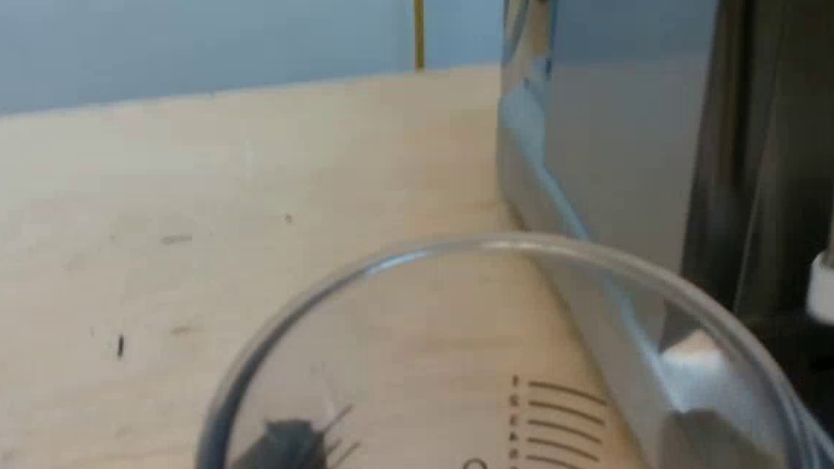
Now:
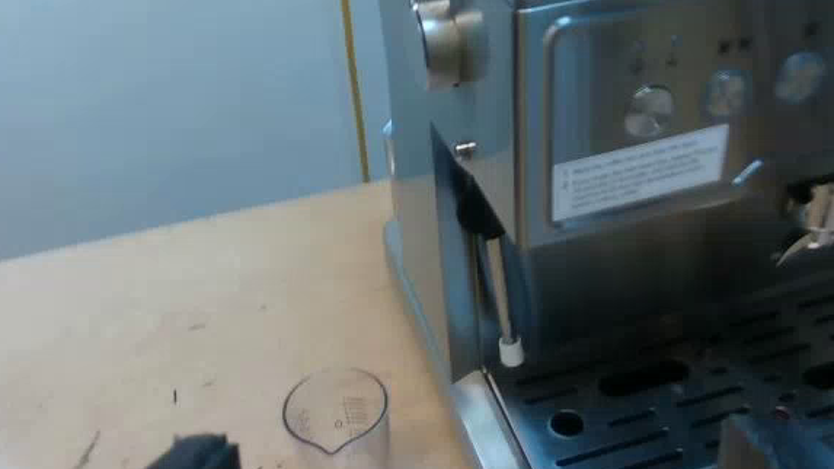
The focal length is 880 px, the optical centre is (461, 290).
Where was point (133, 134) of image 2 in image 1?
[128, 29]
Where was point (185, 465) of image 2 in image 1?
on the gripper
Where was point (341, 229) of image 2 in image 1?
[415, 120]
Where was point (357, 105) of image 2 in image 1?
[417, 22]
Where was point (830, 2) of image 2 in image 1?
out of view
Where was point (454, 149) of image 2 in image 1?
out of view
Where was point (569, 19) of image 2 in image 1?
out of view
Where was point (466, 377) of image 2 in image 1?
[695, 342]
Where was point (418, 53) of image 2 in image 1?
out of view
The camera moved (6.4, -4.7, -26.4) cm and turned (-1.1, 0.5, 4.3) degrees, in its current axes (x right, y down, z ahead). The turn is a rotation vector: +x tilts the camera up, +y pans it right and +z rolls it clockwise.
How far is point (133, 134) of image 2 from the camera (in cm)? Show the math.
Match in image 1: (128, 29)
Lens distortion: small
Corrected for the turn = (128, 29) rotated by (1.1, -0.5, -4.3) degrees = (98, 36)
Disparity in y = 36 - 134 = -98 px
Pixels from centre = 36 - 290 = -254 px
Depth = (focal length * move down - pixels from centre * move ahead) / disparity = (880 * (-4.7) - (-254) * (-26.4)) / (-98) = (-4136 - 6705.6) / (-98) = -10841.6 / (-98) = 110.6 cm
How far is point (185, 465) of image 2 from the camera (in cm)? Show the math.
Match in image 1: it moves with the camera, so can't triangulate
Depth ≈ 10.2 cm
